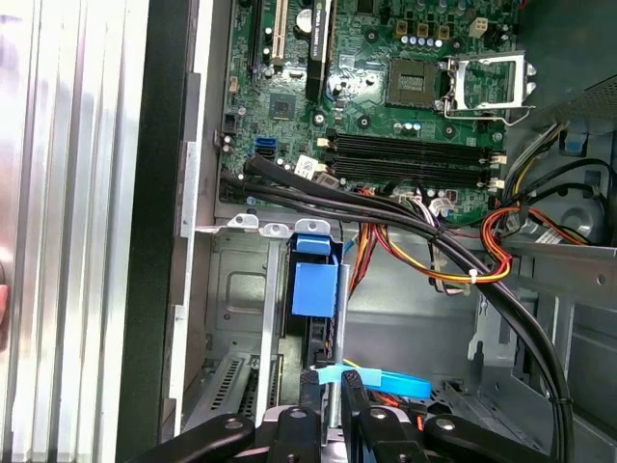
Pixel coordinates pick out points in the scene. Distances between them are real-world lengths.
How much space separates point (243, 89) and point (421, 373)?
300 mm

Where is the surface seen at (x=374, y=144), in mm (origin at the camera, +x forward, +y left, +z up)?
(323, -56, 78)

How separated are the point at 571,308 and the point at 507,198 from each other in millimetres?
118

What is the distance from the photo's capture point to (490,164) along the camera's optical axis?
1.064ft

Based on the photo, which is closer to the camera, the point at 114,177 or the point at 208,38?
the point at 208,38

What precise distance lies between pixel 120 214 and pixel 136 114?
91 mm

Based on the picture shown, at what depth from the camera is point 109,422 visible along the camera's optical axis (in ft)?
1.13

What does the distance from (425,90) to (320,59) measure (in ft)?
0.38

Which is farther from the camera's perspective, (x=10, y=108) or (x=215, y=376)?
(x=10, y=108)

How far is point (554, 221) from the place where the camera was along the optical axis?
34.6cm

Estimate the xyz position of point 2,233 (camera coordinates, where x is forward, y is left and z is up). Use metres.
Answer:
(0.335, 0.272, 0.002)

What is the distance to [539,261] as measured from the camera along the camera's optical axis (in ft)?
0.90

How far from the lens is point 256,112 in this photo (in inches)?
12.78

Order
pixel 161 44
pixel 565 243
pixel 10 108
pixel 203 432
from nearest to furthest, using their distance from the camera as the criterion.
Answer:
pixel 203 432 < pixel 161 44 < pixel 565 243 < pixel 10 108

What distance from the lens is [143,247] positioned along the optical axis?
169 mm

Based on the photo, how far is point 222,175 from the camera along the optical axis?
0.31 meters

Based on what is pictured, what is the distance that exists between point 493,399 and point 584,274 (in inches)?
5.79

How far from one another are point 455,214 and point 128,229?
291mm

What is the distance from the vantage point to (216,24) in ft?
0.94

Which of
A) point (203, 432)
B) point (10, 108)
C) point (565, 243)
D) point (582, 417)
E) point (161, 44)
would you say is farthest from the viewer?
point (10, 108)

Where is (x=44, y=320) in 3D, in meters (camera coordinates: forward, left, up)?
(0.342, 0.239, -0.077)

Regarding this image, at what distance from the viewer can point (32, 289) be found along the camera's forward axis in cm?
34.0

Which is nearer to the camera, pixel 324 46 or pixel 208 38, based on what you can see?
pixel 208 38
